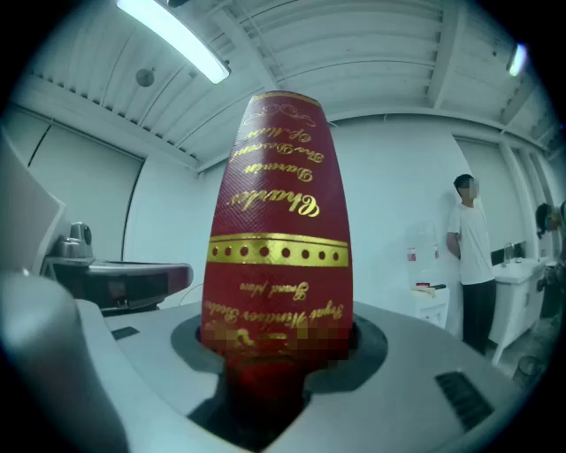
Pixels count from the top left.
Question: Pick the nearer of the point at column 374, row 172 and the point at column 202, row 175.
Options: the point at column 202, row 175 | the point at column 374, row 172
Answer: the point at column 374, row 172

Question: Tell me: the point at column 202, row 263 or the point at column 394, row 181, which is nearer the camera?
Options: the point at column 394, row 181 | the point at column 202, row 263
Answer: the point at column 394, row 181

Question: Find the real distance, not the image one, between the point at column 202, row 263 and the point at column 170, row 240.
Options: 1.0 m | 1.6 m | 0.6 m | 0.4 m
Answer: 0.6 m

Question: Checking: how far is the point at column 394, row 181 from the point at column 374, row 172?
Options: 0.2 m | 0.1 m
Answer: 0.2 m

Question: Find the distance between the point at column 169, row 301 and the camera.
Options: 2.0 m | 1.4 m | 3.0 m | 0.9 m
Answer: 1.4 m

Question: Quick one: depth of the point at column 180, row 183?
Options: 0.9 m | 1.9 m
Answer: 1.9 m

